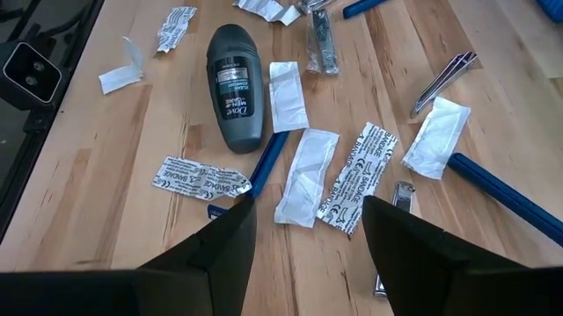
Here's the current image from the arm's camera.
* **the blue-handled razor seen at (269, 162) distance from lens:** 219 mm
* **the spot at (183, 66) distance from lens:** 290 mm
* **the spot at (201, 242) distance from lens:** 68 mm
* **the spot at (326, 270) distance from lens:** 185 mm
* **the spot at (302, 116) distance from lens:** 229 mm
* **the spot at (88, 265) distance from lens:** 202 mm
